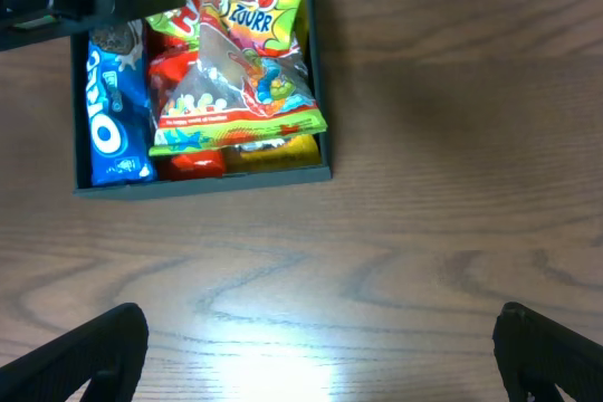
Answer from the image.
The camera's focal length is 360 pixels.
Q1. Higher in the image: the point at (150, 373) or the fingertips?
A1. the fingertips

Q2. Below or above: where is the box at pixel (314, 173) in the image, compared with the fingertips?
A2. above

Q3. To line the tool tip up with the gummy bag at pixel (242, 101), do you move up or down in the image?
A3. up

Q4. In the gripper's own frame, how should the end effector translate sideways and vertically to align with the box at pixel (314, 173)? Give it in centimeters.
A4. 0.4 centimetres to the left, 3.1 centimetres down

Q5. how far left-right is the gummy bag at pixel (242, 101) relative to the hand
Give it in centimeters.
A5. 5.4 centimetres to the left

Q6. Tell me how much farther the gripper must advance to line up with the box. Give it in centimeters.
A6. around 20.3 centimetres

